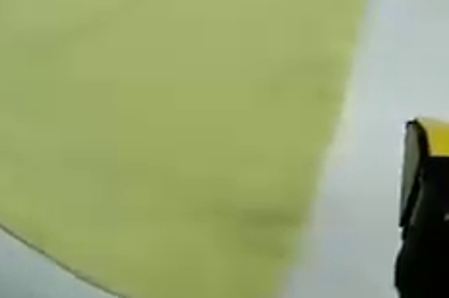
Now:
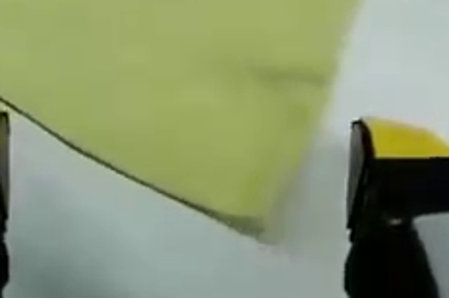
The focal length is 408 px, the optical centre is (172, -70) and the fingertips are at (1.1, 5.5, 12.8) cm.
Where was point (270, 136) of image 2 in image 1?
[251, 270]
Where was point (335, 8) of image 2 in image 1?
[308, 148]
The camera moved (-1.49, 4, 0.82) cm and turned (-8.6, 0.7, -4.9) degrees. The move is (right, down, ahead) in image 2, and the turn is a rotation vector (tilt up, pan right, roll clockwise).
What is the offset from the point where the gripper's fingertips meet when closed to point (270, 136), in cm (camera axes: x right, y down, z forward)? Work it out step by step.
In image 1: (251, 270)
Lens distortion: significant, but it mostly cancels in the depth
With the camera's turn undone = (251, 270) rotated by (8.6, -0.7, 4.9) degrees = (214, 181)
Shift in x = 214 - 270 = -56 px
Pixels from centre = 214 - 172 = 42 px
Depth = (focal length * move right - pixels from centre * move ahead) / shift = (408 * (-1.49) - 42 * 0.82) / (-56) = (-607.92 - 34.44) / (-56) = -642.36 / (-56) = 11.5 cm
Right of the camera ~ 3.1 cm
Down from the camera ~ 6.5 cm
Offset = (right, down, depth) - fingertips = (3.1, 6.5, 11.5) - (1.1, 5.5, 12.8) = (2.0, 1.0, -1.3) cm
Between the fingers? yes
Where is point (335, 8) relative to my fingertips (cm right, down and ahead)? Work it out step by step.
In image 1: (308, 148)
Lens distortion: too large to triangulate
Depth ~ 14.0 cm
Right of the camera ~ 6.0 cm
Down from the camera ~ 2.9 cm
Offset = (right, down, depth) - fingertips = (6.0, 2.9, 14.0) - (1.1, 5.5, 12.8) = (4.9, -2.6, 1.2) cm
Between the fingers? no
